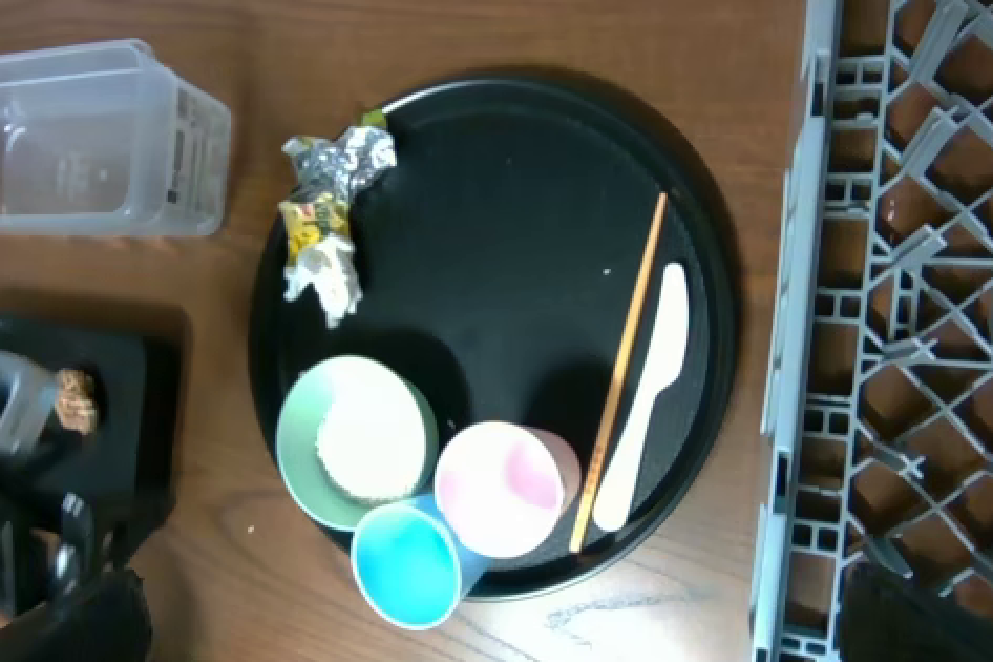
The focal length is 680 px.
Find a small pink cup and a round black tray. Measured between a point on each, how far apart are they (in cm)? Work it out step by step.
Small pink cup: at (506, 473), depth ≈ 38.6 cm
Round black tray: at (502, 221), depth ≈ 47.9 cm
Difference in the image plane ≈ 16.3 cm
Depth difference = 47.9 - 38.6 = 9.3 cm
Distance = √(difference in the image plane² + depth difference²) = √(16.3² + 9.3²) = 18.8 cm
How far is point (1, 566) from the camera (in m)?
0.341
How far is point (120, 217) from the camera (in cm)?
48.1
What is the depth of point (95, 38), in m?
0.631
